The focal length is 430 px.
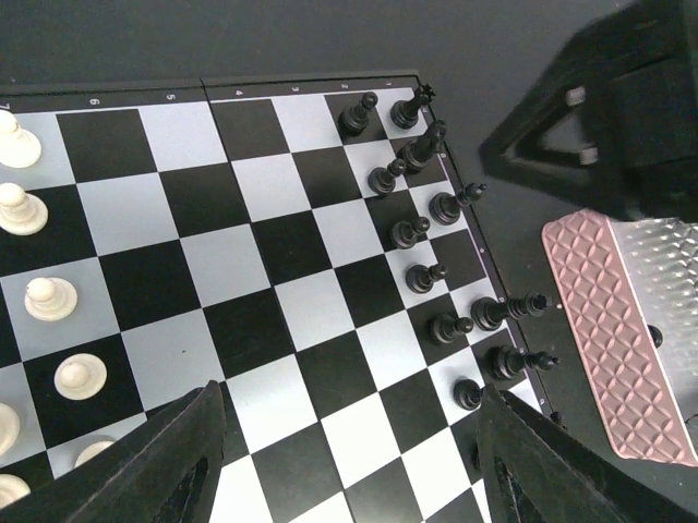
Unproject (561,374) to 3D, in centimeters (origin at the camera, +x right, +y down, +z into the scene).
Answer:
(13.9, 7.3, 28.1)

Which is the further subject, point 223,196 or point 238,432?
point 223,196

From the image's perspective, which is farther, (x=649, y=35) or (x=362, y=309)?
(x=362, y=309)

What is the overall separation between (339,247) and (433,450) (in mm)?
110

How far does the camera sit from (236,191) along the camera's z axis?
0.199 metres

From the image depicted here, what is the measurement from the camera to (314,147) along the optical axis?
0.225 metres

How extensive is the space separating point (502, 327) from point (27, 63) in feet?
0.888

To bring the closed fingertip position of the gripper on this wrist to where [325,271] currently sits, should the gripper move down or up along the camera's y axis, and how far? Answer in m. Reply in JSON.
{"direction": "up", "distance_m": 0.030}

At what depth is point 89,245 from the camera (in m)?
0.167

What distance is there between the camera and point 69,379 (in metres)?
0.138

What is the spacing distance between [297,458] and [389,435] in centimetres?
4.6

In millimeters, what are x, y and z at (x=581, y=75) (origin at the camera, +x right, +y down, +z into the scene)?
(76, -62, 139)

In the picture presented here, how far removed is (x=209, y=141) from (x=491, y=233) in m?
0.187

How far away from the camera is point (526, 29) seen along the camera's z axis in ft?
1.224

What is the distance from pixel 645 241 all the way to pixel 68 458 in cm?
42.2

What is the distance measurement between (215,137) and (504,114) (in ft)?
0.749

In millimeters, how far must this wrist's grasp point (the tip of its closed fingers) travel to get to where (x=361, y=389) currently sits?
108

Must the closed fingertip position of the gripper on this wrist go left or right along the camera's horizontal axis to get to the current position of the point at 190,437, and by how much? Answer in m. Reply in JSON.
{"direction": "left", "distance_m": 0.029}

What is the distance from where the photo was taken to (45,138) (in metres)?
0.170

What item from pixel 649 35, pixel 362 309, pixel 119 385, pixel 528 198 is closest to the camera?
pixel 649 35

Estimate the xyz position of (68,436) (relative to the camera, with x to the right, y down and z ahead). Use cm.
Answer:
(-9.9, 6.0, 14.8)

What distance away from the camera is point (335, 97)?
0.240 meters

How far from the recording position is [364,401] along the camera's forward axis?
200 millimetres

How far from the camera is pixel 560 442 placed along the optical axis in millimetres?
66

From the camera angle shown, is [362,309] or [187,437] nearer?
[187,437]

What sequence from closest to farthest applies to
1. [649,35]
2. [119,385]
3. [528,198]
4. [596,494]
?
1. [596,494]
2. [649,35]
3. [119,385]
4. [528,198]

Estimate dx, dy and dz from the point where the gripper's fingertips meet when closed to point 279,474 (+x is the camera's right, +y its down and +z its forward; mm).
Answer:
(-30, 54, 80)
